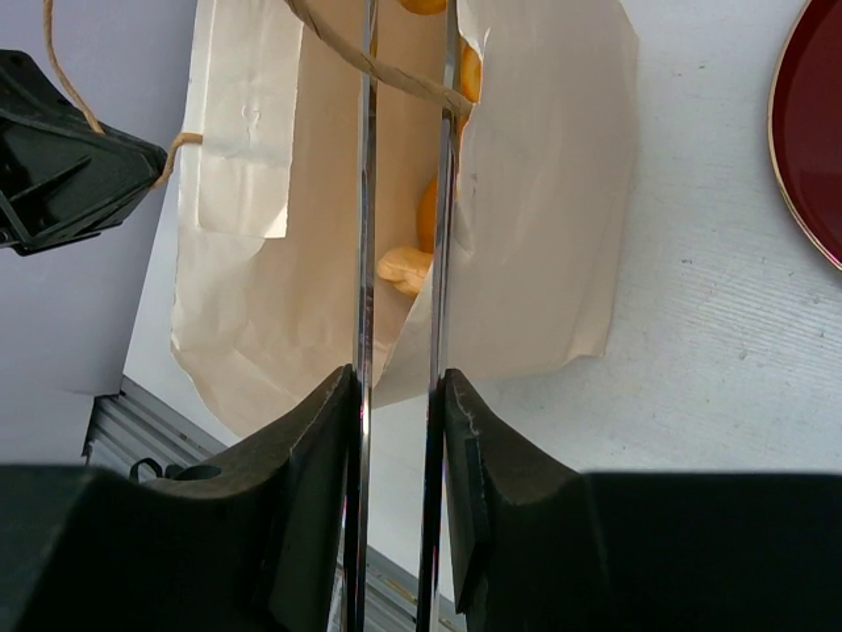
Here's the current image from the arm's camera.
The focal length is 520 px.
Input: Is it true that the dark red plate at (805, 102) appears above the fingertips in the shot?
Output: Yes.
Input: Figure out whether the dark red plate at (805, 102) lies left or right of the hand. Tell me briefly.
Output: Right, judging by the image.
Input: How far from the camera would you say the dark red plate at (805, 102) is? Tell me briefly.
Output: 0.344 metres.
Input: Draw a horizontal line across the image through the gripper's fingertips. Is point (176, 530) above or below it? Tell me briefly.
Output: In the image, point (176, 530) is below the gripper's fingertips.
